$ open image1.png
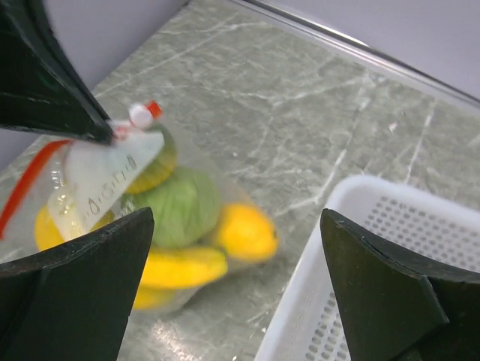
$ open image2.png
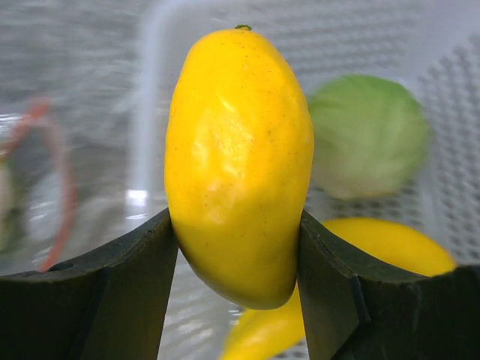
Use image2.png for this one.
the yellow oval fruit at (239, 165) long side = 4.3 inches
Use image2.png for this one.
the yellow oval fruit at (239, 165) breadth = 2.3 inches
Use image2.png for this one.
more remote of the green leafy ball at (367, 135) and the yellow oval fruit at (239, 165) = the green leafy ball
